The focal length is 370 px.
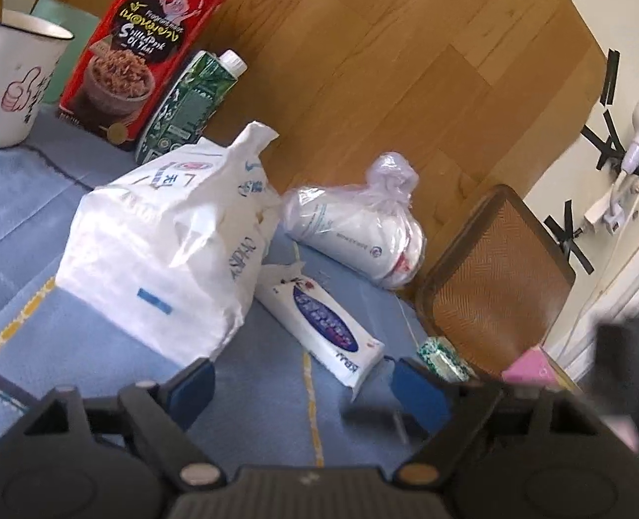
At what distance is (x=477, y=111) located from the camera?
455 mm

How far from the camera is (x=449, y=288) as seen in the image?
0.524 metres

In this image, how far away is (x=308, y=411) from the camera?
192mm

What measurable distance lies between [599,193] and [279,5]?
634mm

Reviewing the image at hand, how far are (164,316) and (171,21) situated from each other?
260 mm

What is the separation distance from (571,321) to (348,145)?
0.673 meters

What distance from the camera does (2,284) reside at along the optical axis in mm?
117

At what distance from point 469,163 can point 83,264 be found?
500 millimetres

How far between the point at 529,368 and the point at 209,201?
48.1cm

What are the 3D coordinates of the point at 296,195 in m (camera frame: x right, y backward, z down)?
(-0.024, -0.385, -0.067)

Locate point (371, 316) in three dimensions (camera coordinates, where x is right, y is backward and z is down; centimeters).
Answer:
(5.3, -36.5, 5.6)

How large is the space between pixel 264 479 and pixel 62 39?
26.6cm

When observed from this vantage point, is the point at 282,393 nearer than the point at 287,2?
Yes

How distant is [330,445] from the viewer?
7.11 inches

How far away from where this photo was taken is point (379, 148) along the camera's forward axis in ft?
1.541

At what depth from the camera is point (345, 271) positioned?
415 millimetres

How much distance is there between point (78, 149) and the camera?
0.242 metres

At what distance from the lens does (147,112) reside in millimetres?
295

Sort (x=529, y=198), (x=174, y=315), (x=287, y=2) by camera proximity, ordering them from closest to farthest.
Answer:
(x=174, y=315), (x=287, y=2), (x=529, y=198)

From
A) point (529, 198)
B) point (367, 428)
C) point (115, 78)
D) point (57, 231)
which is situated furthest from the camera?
point (529, 198)

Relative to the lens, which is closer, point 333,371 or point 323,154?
point 333,371

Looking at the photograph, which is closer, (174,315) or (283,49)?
(174,315)

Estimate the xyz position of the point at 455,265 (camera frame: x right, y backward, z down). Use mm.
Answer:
(199, -516, 8)
